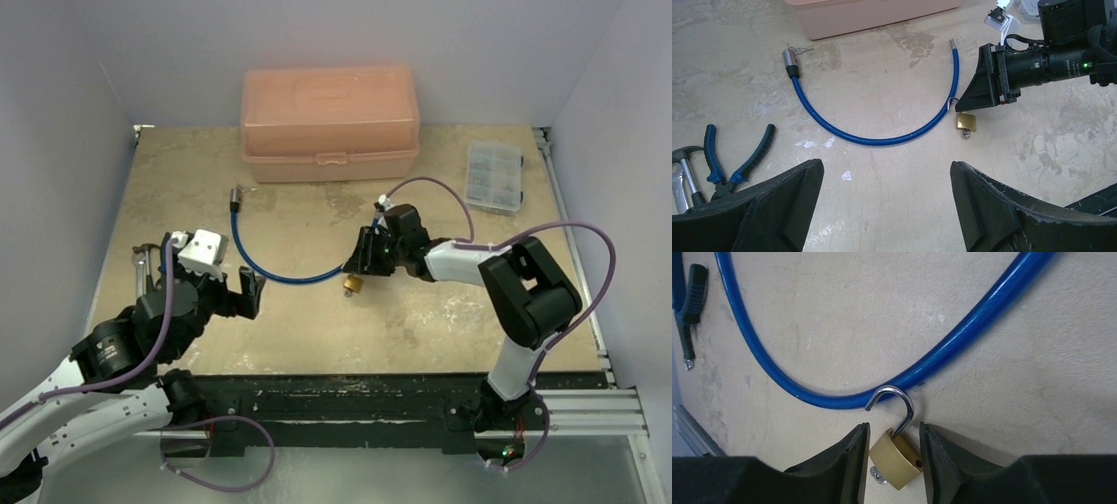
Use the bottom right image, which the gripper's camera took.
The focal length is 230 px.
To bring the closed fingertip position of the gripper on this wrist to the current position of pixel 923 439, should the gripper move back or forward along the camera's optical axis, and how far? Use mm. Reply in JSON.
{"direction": "back", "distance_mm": 21}

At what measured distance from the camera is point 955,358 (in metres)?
0.134

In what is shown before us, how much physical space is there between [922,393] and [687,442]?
0.663m

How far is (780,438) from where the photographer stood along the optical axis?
0.911 ft

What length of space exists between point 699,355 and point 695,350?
15mm

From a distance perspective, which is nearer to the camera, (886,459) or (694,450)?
(886,459)

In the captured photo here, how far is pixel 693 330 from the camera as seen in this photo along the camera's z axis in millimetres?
386

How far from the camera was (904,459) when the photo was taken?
0.152 meters

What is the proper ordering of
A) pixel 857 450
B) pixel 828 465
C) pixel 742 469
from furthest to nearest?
1. pixel 857 450
2. pixel 828 465
3. pixel 742 469

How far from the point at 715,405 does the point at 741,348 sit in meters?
0.174

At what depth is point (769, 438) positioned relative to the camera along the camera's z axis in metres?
0.295

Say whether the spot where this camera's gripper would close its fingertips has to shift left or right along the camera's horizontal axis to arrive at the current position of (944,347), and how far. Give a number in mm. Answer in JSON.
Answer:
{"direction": "right", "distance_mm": 27}

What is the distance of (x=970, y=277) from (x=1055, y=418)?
8.4 cm

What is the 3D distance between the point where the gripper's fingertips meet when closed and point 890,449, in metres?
0.023

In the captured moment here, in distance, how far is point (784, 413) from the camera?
261 mm

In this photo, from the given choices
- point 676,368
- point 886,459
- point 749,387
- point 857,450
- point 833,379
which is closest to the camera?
point 857,450

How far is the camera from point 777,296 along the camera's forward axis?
0.226 metres

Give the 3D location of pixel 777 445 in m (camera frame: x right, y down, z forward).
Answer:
(-0.154, 0.081, 0.286)

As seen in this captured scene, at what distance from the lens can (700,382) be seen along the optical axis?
417mm

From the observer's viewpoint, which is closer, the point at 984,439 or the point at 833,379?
the point at 984,439

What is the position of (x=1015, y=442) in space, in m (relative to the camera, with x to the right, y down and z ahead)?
(0.064, 0.033, 0.124)

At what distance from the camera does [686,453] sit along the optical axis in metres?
0.564

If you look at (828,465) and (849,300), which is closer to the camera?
(828,465)

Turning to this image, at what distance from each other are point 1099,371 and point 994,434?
0.190 feet

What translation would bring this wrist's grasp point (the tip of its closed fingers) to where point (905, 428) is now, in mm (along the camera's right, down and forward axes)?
(6, 8, 17)

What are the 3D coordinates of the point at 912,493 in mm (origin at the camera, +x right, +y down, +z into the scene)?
(11, 86, 173)

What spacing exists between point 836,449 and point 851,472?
0.047 ft
